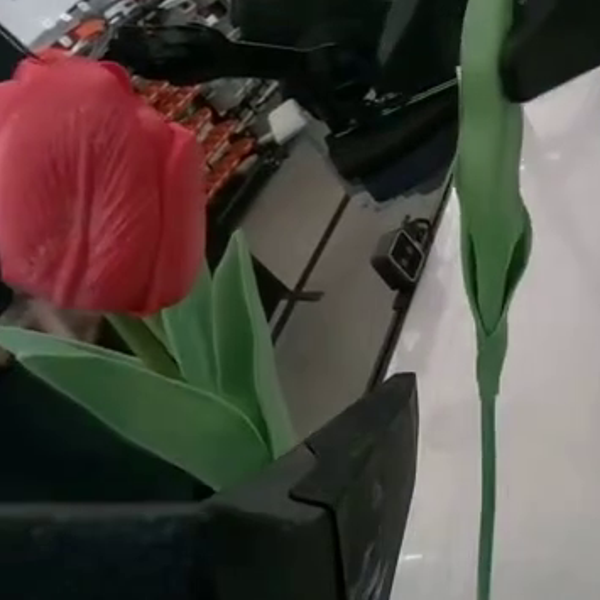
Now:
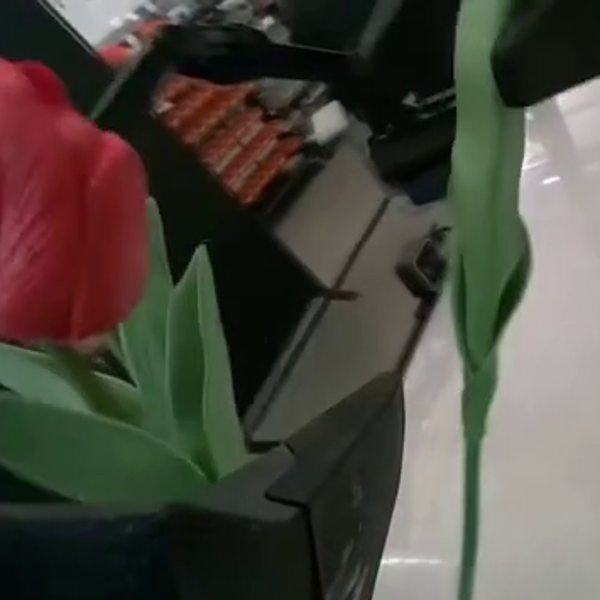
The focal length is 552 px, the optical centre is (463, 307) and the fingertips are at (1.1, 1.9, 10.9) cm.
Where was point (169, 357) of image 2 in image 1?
[217, 336]
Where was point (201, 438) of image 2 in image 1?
[257, 410]
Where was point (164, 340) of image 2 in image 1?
[209, 320]
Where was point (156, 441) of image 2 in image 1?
[228, 406]
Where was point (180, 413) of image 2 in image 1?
[226, 389]
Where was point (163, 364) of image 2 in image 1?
[208, 343]
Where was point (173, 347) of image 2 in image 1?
[220, 326]
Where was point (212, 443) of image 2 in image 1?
[266, 416]
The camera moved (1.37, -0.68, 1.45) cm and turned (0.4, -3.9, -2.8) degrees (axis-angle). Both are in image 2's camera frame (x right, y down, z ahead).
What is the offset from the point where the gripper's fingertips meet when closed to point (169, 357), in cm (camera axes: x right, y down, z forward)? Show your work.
Match in image 1: (217, 336)
Lens distortion: small
Without the rotation = (217, 336) rotated by (-0.4, 3.9, 2.8) degrees = (260, 328)
Disparity in x = 260 - 169 = 91 px
Pixels from centre = 260 - 463 = -203 px
Depth = (focal length × move right - pixels from centre × move ahead) / disparity = (552 × 1.37 - (-203) × 1.45) / 91 = (756.24 - (-294.35)) / 91 = 1050.59 / 91 = 11.5 cm
Right of the camera = (x - centre x) × depth / focal length = (169 - 463) × 11.5 / 552 = -6.1 cm
Down from the camera = (y - centre y) × depth / focal length = (357 - 307) × 11.5 / 552 = 1.0 cm
From the fingertips = (right, down, depth) - fingertips = (-6.1, 1.0, 11.5) - (1.1, 1.9, 10.9) = (-7.2, -0.9, 0.6) cm
Between the fingers? no
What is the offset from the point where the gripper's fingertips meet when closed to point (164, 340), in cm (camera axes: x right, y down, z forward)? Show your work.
Match in image 1: (209, 320)
Lens distortion: small
Without the rotation = (209, 320) rotated by (-0.4, 3.9, 2.8) degrees = (253, 312)
Disparity in x = 253 - 164 = 89 px
Pixels from centre = 253 - 463 = -210 px
Depth = (focal length × move right - pixels from centre × move ahead) / disparity = (552 × 1.37 - (-210) × 1.45) / 89 = (756.24 - (-304.5)) / 89 = 1060.74 / 89 = 11.9 cm
Right of the camera = (x - centre x) × depth / focal length = (164 - 463) × 11.9 / 552 = -6.4 cm
Down from the camera = (y - centre y) × depth / focal length = (340 - 307) × 11.9 / 552 = 0.7 cm
From the fingertips = (right, down, depth) - fingertips = (-6.4, 0.7, 11.9) - (1.1, 1.9, 10.9) = (-7.5, -1.2, 1.0) cm
Between the fingers? no
